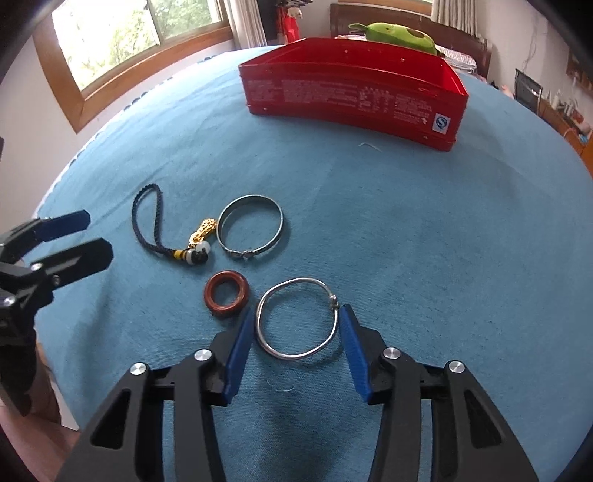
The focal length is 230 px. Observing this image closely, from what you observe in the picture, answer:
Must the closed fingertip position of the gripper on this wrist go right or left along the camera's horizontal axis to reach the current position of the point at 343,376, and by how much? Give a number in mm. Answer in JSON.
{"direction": "right", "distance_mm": 24}

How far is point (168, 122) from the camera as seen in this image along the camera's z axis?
0.280 meters

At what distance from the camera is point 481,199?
148mm

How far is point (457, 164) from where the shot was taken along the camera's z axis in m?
0.170

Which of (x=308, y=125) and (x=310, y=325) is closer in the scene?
(x=310, y=325)

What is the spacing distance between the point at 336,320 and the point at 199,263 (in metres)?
0.098

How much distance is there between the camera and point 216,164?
198mm

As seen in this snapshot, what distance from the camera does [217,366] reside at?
74mm

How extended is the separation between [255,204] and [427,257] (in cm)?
12.8

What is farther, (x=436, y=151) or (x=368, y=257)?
(x=436, y=151)

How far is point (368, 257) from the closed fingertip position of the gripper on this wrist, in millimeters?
56

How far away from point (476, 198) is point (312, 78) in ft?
0.624

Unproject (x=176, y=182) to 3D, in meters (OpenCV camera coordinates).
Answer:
(-0.117, -0.069, 0.194)

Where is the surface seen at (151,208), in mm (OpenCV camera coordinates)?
(-138, -42, 184)

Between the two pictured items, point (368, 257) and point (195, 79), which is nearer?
point (368, 257)

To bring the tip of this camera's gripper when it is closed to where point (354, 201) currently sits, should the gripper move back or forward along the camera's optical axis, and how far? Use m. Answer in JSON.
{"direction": "forward", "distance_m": 0.029}

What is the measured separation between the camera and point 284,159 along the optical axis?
18.8cm

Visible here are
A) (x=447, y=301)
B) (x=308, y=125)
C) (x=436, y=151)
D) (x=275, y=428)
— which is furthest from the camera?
(x=308, y=125)

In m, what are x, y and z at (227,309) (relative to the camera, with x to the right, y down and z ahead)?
(-0.039, 0.032, 0.124)

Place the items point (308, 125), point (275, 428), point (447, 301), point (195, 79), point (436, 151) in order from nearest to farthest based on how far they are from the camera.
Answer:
point (275, 428), point (447, 301), point (436, 151), point (308, 125), point (195, 79)

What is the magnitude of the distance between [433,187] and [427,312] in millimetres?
105

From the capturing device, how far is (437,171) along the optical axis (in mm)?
166

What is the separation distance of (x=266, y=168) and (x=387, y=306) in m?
0.145

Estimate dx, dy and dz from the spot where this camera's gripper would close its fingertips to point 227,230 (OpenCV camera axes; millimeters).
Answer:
(-51, -53, 30)

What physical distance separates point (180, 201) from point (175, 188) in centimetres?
2.1

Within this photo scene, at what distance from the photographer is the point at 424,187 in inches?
6.24

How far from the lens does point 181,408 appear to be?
1.95 inches
